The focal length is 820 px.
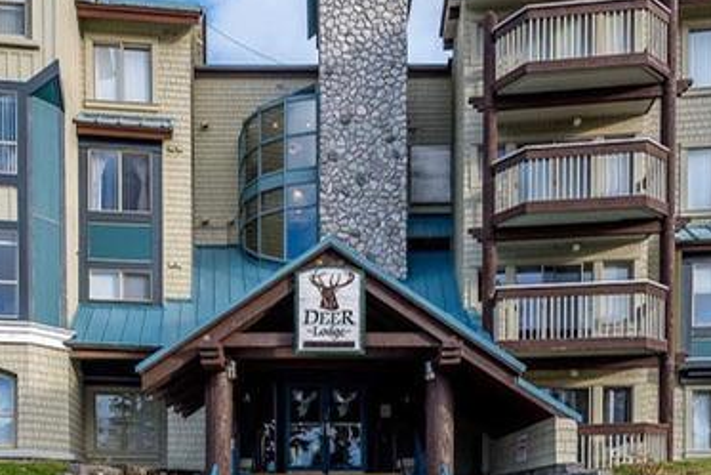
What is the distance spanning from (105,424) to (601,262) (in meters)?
12.3

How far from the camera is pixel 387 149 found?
810 inches

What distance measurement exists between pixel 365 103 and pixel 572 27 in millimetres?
5269

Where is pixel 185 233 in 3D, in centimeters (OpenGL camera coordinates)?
(-421, 9, -2026)

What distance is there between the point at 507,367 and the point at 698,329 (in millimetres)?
6836

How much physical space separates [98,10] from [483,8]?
30.6ft

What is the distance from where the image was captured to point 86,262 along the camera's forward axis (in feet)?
63.8

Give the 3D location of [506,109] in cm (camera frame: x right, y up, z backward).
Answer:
(351, 297, -1927)

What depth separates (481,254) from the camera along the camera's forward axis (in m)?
19.4

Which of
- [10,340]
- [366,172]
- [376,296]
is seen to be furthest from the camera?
[366,172]

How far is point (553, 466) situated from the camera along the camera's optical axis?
568 inches

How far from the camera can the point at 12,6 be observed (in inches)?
708

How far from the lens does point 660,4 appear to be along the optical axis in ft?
60.1

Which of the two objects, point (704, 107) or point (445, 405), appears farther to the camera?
point (704, 107)

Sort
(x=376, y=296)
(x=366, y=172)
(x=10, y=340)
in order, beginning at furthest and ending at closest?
(x=366, y=172)
(x=10, y=340)
(x=376, y=296)

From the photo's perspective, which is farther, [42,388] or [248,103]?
[248,103]

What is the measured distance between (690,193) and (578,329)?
5.16m

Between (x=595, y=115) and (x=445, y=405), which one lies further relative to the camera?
(x=595, y=115)

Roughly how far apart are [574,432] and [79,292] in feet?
38.2

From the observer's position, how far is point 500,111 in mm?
19328

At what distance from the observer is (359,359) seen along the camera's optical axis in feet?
55.9

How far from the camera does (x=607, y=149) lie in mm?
17723

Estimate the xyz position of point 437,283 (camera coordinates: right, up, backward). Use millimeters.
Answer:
(2016, -1132, -20173)
